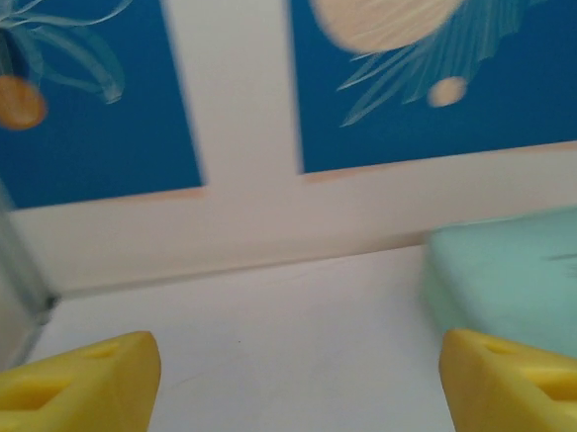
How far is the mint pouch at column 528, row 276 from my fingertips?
36.2 cm
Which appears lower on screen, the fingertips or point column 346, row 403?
point column 346, row 403
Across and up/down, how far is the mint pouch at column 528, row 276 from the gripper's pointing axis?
right by 22.6 cm; down by 15.1 cm
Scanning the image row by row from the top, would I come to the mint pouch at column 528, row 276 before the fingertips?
yes
